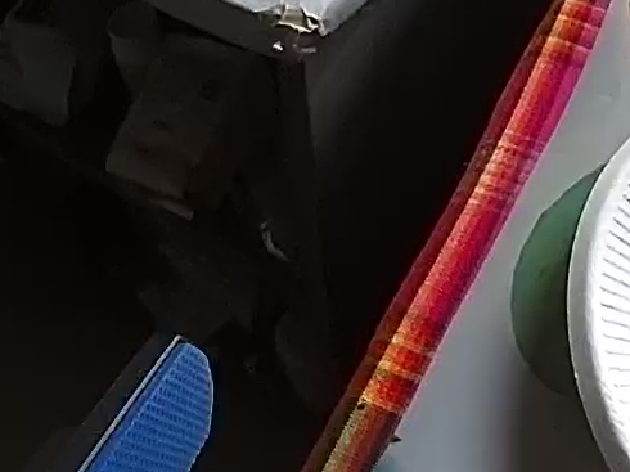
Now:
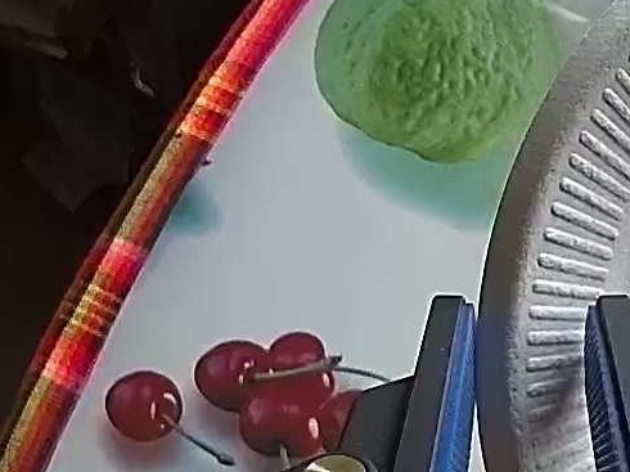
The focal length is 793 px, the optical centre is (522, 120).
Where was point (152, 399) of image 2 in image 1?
out of view
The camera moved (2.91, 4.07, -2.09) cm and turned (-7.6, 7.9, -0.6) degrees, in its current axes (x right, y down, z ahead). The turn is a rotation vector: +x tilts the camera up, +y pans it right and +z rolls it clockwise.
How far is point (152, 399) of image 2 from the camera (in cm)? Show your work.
Match in image 1: out of view, so can't triangulate
Estimated depth ≈ 16.4 cm
